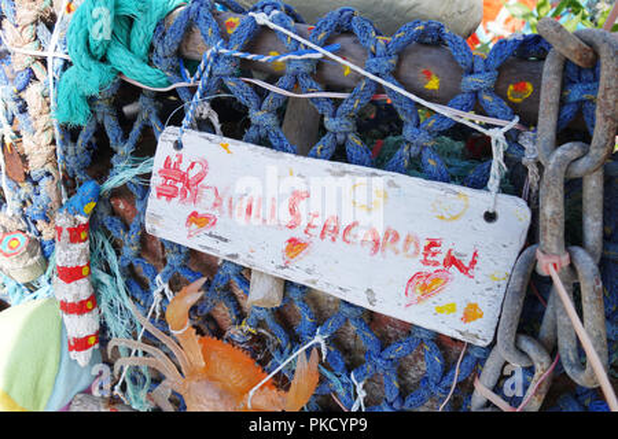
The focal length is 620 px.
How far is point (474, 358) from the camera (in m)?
0.581
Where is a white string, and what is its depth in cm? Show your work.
Location: (460, 118)
Edges: (249, 14), (504, 165)
Size in pixels = √((504 − 249)² + (165 − 14)²) = 296 px
Physical size ≈ 25.1 cm
Distance from the camera = focal length × physical size / size in pixels = 620 × 25.1 / 296 = 52.6 cm
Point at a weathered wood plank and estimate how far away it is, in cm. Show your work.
Location: (341, 229)
Edges: (154, 177), (508, 273)
Size in pixels = √((508 − 154)² + (273 − 177)²) = 367 px
Physical size ≈ 33.9 cm
Distance from the camera = focal length × physical size / size in pixels = 620 × 33.9 / 367 = 57.3 cm
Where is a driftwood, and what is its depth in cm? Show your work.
Location: (403, 72)
Edges: (166, 19), (537, 88)
Size in pixels = √((537 − 166)² + (88 − 19)²) = 377 px
Physical size ≈ 33.5 cm
Distance from the camera = focal length × physical size / size in pixels = 620 × 33.5 / 377 = 55.1 cm
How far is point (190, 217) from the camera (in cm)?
63.5
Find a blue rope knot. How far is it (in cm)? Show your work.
Location: (478, 81)
Edges: (462, 87), (497, 74)
Size in pixels = √((497 − 462)² + (87 − 74)²) = 37 px
Physical size ≈ 3.2 cm
Distance from the camera = focal length × physical size / size in pixels = 620 × 3.2 / 37 = 53.6 cm
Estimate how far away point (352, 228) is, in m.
0.565
